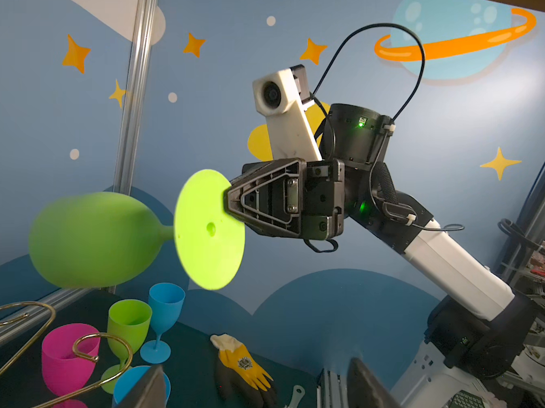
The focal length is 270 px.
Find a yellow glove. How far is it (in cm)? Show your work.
Location: (237, 359)
Edges: (214, 335), (267, 388)
Size in pixels = sqrt((267 - 214)^2 + (388 - 335)^2) = 75 px
True size: about 19.4 cm
Depth = focal length * true size / size in pixels = 270 * 19.4 / 75 = 69.8 cm
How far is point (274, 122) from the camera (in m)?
0.26
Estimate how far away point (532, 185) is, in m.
0.62
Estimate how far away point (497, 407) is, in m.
0.76
